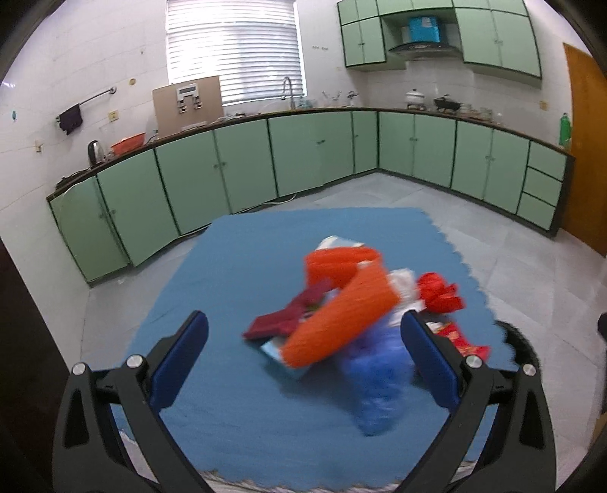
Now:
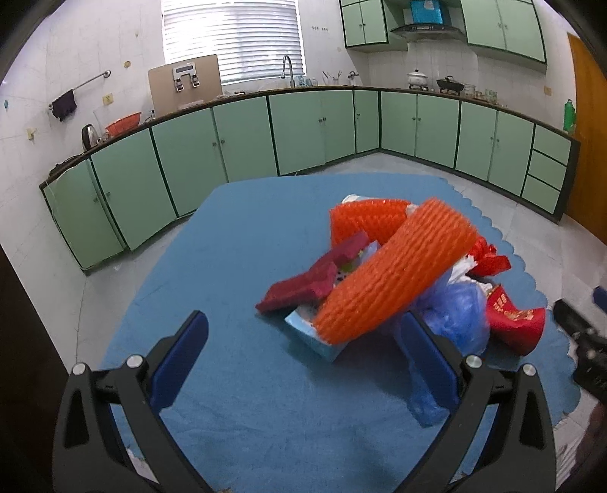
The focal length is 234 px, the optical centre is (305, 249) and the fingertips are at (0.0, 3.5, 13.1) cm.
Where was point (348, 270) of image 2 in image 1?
[314, 309]
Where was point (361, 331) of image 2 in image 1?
[318, 359]
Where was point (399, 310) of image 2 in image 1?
[346, 346]
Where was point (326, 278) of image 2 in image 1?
[293, 318]
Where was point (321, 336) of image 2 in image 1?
[286, 361]
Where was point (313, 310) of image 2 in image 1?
[283, 341]
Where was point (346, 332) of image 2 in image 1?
[305, 359]
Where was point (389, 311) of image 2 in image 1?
[338, 346]
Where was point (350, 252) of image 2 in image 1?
[314, 297]
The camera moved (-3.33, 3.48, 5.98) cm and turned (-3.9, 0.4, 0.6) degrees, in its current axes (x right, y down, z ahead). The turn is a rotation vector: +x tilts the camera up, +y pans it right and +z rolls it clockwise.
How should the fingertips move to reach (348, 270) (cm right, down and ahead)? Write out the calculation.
Same point in image 1: (314, 309)
Lens distortion: small
Without the rotation = (314, 309) rotated by (3.9, -0.4, -0.6) degrees = (313, 292)
Disparity in x = 313 − 348 = -35 px
Pixels from centre = 313 − 305 = 8 px
Depth = (focal length × move right − pixels from centre × move ahead) ÷ disparity = (234 × (-3.33) − 8 × 5.98) ÷ (-35) = (-779.22 − 47.84) ÷ (-35) = -827.06 ÷ (-35) = 23.6 cm
Right of the camera = (x − centre x) × depth ÷ focal length = (348 − 305) × 23.6 ÷ 234 = 4.3 cm
Down from the camera = (y − centre y) × depth ÷ focal length = (270 − 249) × 23.6 ÷ 234 = 2.1 cm
From the fingertips = (right, down, depth) − fingertips = (4.3, 2.1, 23.6) − (0.0, 3.5, 13.1) = (4.3, -1.4, 10.5) cm
Between the fingers? no
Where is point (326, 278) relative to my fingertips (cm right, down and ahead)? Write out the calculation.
Same point in image 1: (293, 318)
Lens distortion: small
Without the rotation = (293, 318) rotated by (3.9, -0.4, -0.6) degrees = (292, 301)
Disparity in x = 292 − 326 = -34 px
Pixels from centre = 292 − 305 = -13 px
Depth = (focal length × move right − pixels from centre × move ahead) ÷ disparity = (234 × (-3.33) − (-13) × 5.98) ÷ (-34) = (-779.22 − (-77.74)) ÷ (-34) = -701.48 ÷ (-34) = 20.6 cm
Right of the camera = (x − centre x) × depth ÷ focal length = (326 − 305) × 20.6 ÷ 234 = 1.8 cm
Down from the camera = (y − centre y) × depth ÷ focal length = (278 − 249) × 20.6 ÷ 234 = 2.6 cm
From the fingertips = (right, down, depth) − fingertips = (1.8, 2.6, 20.6) − (0.0, 3.5, 13.1) = (1.8, -0.9, 7.5) cm
Between the fingers? no
